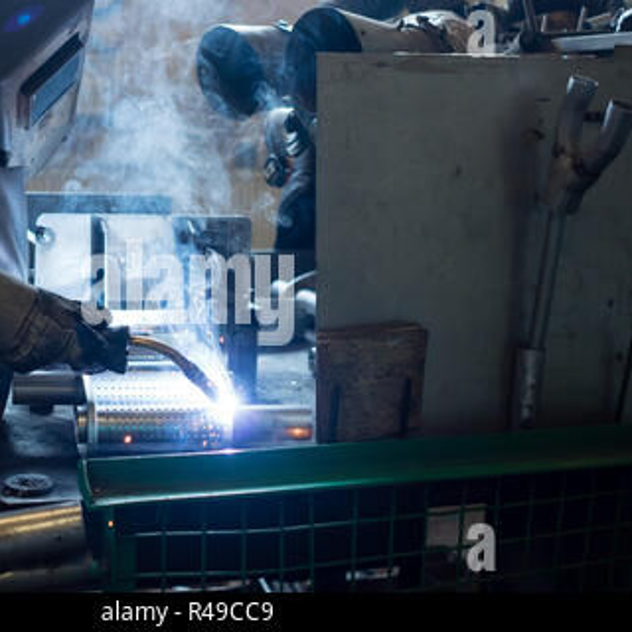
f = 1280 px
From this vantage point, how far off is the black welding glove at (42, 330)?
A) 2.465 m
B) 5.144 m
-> A) 2.465 m
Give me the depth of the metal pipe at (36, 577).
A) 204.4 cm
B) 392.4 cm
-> A) 204.4 cm
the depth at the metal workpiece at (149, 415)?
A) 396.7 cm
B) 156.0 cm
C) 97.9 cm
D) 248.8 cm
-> D) 248.8 cm
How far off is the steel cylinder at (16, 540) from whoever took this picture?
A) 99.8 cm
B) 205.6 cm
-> B) 205.6 cm
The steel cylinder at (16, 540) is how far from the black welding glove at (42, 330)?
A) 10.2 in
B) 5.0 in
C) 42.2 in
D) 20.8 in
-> D) 20.8 in
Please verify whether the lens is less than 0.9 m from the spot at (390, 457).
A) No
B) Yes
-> A) No
